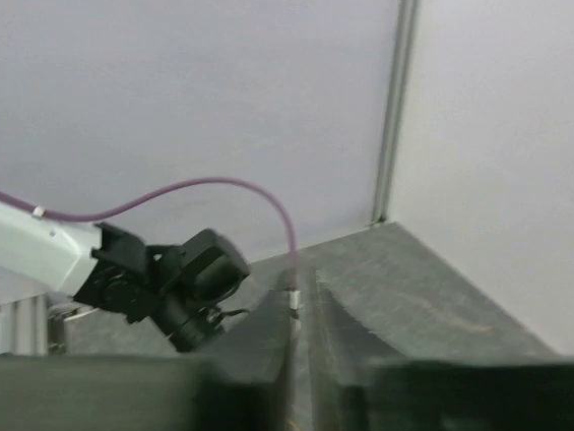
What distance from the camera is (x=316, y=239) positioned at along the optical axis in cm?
97.5

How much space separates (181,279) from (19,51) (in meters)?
0.412

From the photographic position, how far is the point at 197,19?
0.685 meters

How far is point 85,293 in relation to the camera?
41.4 centimetres

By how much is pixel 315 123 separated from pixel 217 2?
0.939ft

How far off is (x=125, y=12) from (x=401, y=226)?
68.2 centimetres

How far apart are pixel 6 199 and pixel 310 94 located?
57.2cm

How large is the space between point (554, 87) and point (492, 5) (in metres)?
0.167

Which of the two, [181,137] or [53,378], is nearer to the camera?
[53,378]

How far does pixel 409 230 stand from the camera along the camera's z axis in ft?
3.208

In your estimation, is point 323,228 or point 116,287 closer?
point 116,287

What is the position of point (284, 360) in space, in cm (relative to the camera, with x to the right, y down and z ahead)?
(0.0, 2.5, 7.7)

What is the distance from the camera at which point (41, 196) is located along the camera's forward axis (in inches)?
28.08

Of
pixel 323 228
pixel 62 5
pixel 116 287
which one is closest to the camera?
pixel 116 287

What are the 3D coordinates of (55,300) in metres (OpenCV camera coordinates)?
(-0.418, 0.154, 0.804)

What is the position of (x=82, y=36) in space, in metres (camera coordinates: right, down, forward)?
(-0.286, -0.252, 0.631)

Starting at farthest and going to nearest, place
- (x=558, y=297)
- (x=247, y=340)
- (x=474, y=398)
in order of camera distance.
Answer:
(x=558, y=297) > (x=247, y=340) > (x=474, y=398)

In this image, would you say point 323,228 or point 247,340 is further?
point 323,228

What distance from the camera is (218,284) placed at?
1.527 feet

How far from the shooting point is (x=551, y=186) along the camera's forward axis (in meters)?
0.643

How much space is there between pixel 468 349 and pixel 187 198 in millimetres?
557

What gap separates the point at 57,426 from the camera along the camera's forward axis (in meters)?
0.031

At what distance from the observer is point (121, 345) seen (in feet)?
2.334
